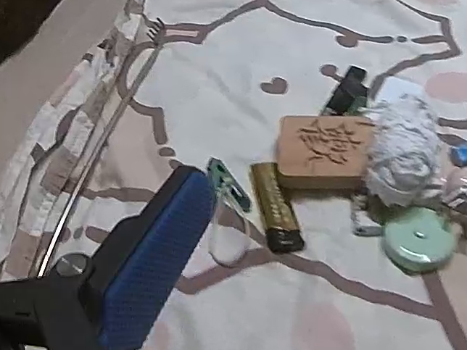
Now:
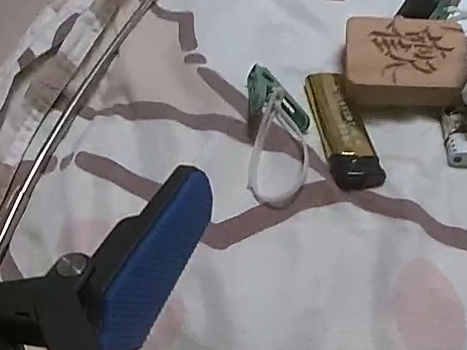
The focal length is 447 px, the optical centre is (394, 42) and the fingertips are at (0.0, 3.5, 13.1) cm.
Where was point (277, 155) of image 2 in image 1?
[228, 228]
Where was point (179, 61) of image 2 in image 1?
[155, 153]
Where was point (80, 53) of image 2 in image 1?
[79, 147]
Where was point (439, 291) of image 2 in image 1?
[338, 324]
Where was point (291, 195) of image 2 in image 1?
[238, 258]
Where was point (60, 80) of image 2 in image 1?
[65, 169]
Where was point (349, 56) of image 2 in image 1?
[280, 151]
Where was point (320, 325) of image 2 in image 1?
[257, 343]
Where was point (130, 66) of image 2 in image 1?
[117, 157]
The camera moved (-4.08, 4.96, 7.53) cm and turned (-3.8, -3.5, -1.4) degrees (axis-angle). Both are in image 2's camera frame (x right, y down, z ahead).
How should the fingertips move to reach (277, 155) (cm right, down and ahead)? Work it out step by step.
Match in image 1: (228, 228)
Lens distortion: too large to triangulate
Depth by eye ≈ 20.3 cm
Right of the camera ≈ -5.6 cm
Down from the camera ≈ 5.4 cm
Offset = (right, down, depth) − fingertips = (-5.6, 5.4, 20.3) − (0.0, 3.5, 13.1) = (-5.6, 1.9, 7.2) cm
Would the fingertips close on that exact spot? no
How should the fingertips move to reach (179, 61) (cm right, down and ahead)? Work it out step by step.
Match in image 1: (155, 153)
Lens distortion: too large to triangulate
Depth by eye ≈ 24.0 cm
Right of the camera ≈ -12.6 cm
Down from the camera ≈ 1.1 cm
Offset = (right, down, depth) − fingertips = (-12.6, 1.1, 24.0) − (0.0, 3.5, 13.1) = (-12.6, -2.4, 10.9) cm
Would the fingertips close on that exact spot? no
